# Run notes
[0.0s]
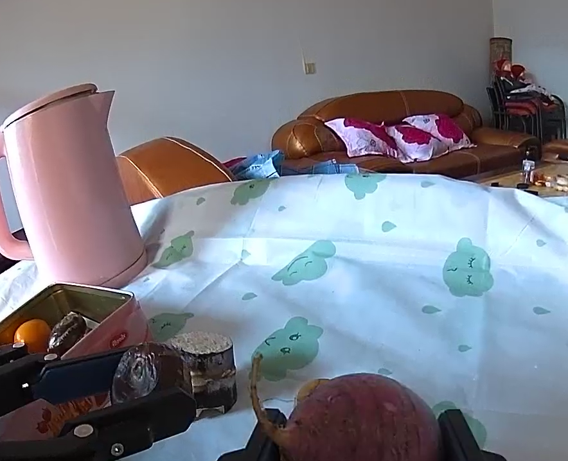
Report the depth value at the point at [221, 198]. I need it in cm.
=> 47.2 centimeters
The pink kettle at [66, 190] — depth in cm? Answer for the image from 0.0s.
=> 37.4 centimeters
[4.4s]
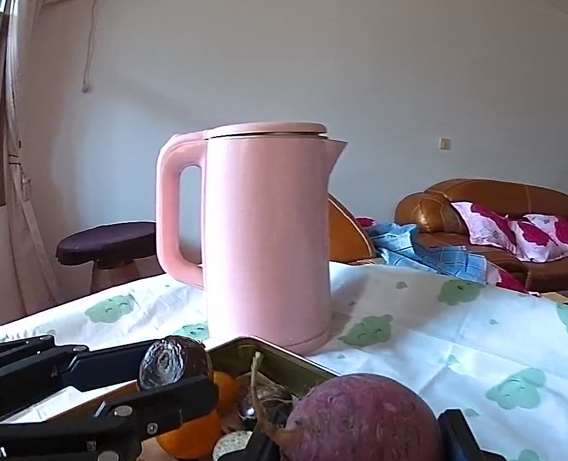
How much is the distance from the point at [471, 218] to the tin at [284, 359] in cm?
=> 236.3 centimeters
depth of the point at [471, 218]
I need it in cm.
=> 233.9 centimeters
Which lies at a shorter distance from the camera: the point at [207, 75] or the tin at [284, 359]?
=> the tin at [284, 359]
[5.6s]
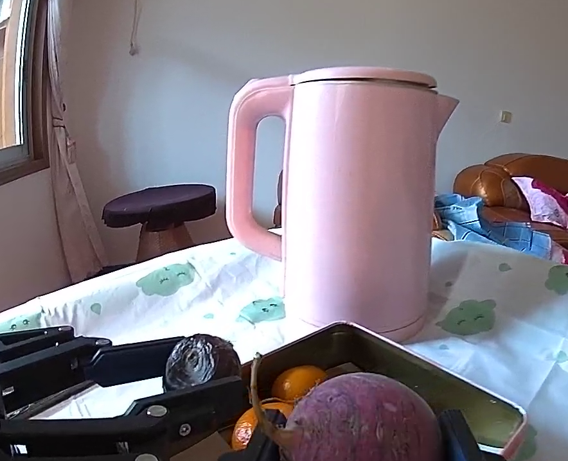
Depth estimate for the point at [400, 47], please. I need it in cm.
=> 233.4 centimeters
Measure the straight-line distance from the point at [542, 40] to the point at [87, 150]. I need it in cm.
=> 330.4 centimeters
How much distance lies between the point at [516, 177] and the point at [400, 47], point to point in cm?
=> 115.3 centimeters
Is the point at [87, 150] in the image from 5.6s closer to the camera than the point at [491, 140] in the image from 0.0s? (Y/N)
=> Y
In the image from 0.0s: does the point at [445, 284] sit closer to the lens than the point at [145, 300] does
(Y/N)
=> Y
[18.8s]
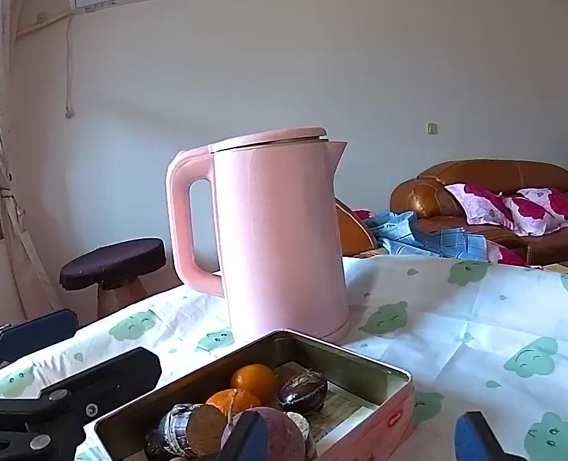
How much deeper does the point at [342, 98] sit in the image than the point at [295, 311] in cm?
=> 224.4 centimeters
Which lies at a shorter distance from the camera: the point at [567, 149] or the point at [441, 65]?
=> the point at [441, 65]
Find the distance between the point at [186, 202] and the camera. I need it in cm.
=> 43.6 centimeters
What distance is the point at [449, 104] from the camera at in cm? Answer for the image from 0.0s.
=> 325.8 centimeters
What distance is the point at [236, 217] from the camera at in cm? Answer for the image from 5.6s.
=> 37.2 centimeters
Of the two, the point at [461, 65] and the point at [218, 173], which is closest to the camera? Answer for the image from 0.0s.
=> the point at [218, 173]
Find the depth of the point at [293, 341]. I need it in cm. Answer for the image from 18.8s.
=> 35.0 centimeters
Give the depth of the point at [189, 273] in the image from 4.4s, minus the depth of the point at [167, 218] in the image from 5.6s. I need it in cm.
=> -146.5 centimeters
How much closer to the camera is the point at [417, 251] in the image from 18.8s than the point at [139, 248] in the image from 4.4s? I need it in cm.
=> 58.9 centimeters
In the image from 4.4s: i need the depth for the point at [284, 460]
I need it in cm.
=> 8.8 centimeters
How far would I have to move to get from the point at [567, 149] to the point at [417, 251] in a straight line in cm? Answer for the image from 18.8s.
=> 317.5 centimeters
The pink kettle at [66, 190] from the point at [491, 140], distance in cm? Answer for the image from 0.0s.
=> 338.2 centimeters
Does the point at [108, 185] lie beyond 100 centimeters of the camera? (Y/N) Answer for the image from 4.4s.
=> Y
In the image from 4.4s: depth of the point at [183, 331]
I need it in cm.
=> 44.1 centimeters
